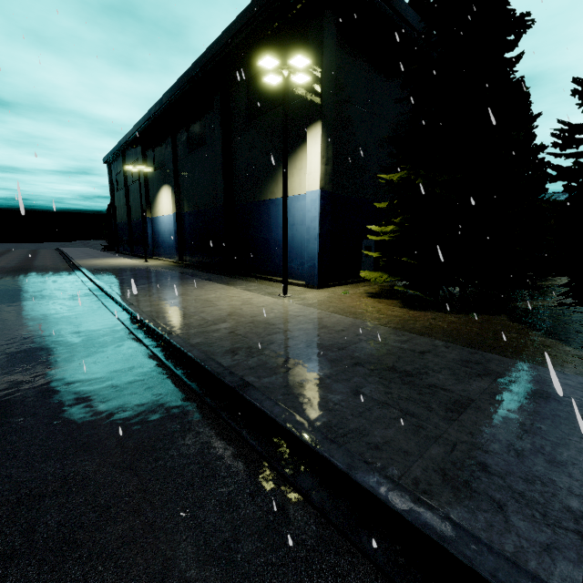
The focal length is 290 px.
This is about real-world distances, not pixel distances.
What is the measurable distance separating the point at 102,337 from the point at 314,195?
11.5 m

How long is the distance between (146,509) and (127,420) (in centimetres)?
187

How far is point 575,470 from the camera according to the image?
336cm

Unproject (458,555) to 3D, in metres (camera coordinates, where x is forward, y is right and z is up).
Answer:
(2.43, 1.40, -2.20)

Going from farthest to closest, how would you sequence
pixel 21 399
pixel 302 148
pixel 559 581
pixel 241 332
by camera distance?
pixel 302 148, pixel 241 332, pixel 21 399, pixel 559 581

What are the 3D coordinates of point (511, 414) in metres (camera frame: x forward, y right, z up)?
(4.43, 3.35, -1.86)

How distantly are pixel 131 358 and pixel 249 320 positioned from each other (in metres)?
3.49

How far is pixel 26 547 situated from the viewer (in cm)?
275

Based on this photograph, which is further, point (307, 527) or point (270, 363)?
point (270, 363)

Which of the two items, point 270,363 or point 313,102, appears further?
point 313,102

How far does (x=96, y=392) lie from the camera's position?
549 cm

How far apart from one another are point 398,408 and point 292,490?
6.85ft

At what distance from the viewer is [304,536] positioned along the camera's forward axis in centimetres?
286

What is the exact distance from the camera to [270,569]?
8.44ft

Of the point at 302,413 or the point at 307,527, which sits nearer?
the point at 307,527

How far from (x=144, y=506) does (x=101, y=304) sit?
11.5 m

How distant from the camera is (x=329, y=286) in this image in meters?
16.6

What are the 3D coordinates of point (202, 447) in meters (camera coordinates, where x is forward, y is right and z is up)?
(4.06, -1.24, -2.18)

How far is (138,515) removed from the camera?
3070mm

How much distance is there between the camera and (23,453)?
12.9 ft

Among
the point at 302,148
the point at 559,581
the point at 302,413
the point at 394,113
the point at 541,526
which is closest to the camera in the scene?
the point at 559,581

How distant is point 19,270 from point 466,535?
33381mm

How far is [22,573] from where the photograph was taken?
253 cm
